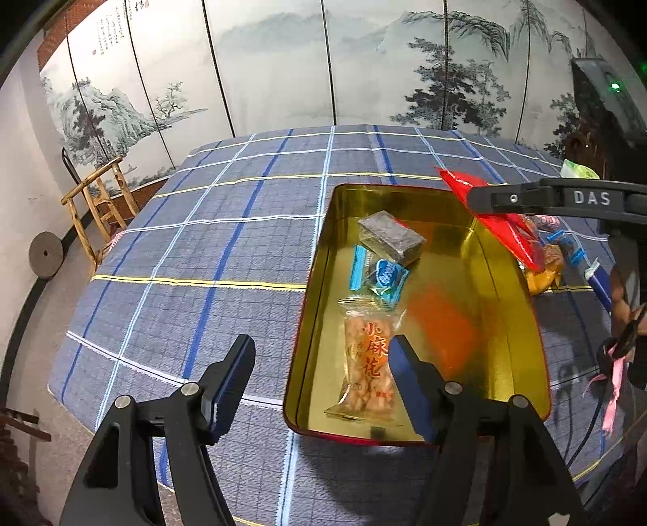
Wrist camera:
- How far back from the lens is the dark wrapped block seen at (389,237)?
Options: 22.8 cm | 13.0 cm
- 22.8 cm
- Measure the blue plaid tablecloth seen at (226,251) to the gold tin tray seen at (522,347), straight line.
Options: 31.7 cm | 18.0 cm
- 31.7 cm
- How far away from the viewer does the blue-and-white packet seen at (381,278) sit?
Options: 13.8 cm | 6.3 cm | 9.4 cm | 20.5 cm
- 20.5 cm
